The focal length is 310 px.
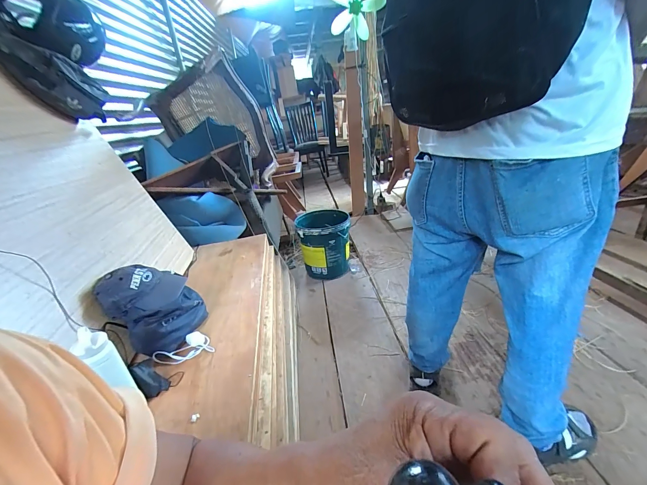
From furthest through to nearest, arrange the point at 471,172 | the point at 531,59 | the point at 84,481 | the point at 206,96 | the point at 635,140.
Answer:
the point at 206,96 → the point at 635,140 → the point at 471,172 → the point at 531,59 → the point at 84,481

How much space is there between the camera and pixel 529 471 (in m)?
0.138

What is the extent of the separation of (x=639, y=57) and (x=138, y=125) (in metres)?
2.150

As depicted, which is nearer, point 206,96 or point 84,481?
point 84,481

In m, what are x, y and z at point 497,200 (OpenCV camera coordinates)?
(0.339, -0.081, 0.596)

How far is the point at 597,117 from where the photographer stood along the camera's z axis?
1.605 ft

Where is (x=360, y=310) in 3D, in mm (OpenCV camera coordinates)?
(172, 319, 1443)

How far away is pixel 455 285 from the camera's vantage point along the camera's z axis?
2.660ft

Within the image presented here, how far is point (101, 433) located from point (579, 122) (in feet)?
2.369

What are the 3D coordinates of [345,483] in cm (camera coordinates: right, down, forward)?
(1.1, 12.2, 15.5)

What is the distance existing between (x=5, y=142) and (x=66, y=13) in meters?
0.537

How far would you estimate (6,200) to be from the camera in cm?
73.2

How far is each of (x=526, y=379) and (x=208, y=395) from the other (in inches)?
28.36

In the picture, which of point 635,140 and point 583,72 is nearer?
point 583,72

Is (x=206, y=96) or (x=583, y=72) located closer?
(x=583, y=72)

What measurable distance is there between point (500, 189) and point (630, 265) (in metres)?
1.373

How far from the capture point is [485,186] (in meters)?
0.612

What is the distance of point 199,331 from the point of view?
90.2 cm

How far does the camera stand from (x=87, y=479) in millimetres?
208

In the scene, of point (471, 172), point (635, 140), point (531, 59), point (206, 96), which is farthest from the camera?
point (206, 96)

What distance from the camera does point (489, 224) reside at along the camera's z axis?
63.3cm

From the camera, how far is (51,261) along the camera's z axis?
766 millimetres

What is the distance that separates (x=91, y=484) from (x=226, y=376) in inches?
23.00
